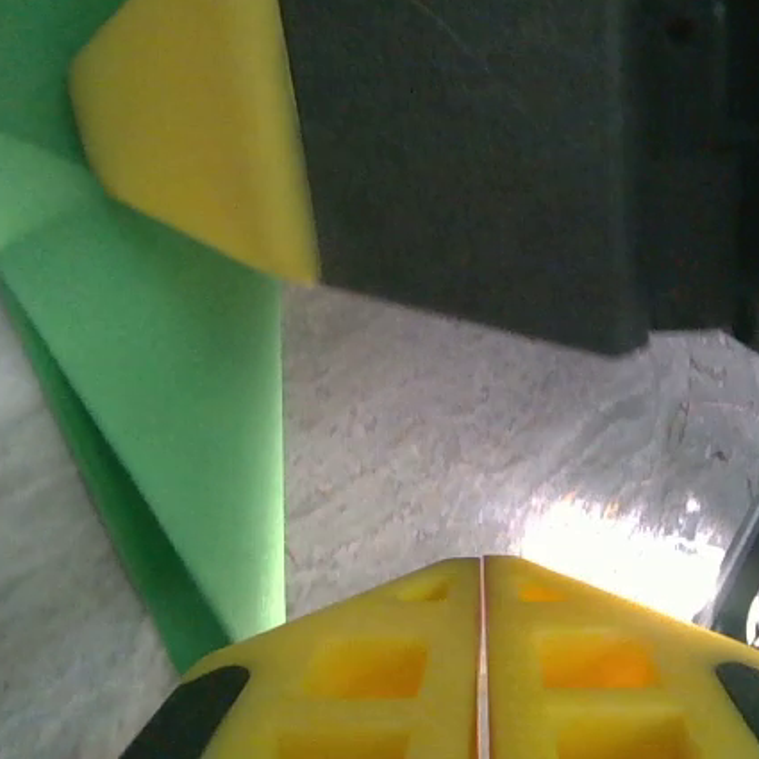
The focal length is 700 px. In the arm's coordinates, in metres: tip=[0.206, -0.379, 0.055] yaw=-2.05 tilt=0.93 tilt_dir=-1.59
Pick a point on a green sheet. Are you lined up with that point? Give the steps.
Green sheet: pixel (149, 331)
Where the gripper would land, going straight down: (298, 525)
Offset right in the picture ≈ -0.025 m
Offset up in the picture ≈ 0.035 m
Picture right, in the arm's axes = (cos(yaw), sin(yaw)) = (cos(-2.05), sin(-2.05)) = (-0.461, -0.887)
Picture up, in the arm's axes = (-sin(yaw), cos(yaw)) = (0.887, -0.461)
Move = offset right × picture right + offset up × picture up = -0.025 × (-0.461, -0.887) + 0.035 × (0.887, -0.461) = (0.043, 0.006) m
Goal = tip + move = (0.206, -0.379) + (0.043, 0.006) = (0.249, -0.373) m
Length of the move = √(0.043² + 0.006²) = 0.043 m
Lined up (within 0.02 m)? 0.043 ≥ 0.02, so no
